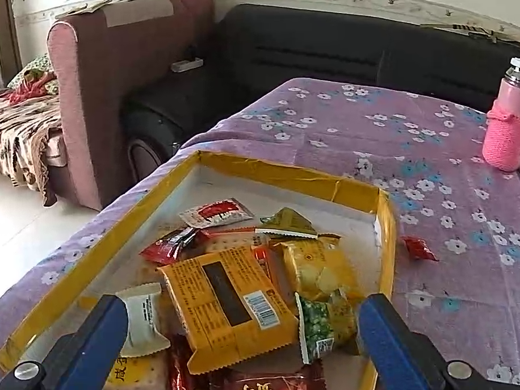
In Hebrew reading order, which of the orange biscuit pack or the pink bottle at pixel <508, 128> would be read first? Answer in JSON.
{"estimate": "the pink bottle"}

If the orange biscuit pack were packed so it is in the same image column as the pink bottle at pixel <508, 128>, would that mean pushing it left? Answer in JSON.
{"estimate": "no"}

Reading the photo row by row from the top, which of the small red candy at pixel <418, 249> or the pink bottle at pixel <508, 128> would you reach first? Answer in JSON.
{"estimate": "the pink bottle"}

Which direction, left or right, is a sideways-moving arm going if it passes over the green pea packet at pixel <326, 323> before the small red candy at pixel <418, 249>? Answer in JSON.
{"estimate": "right"}

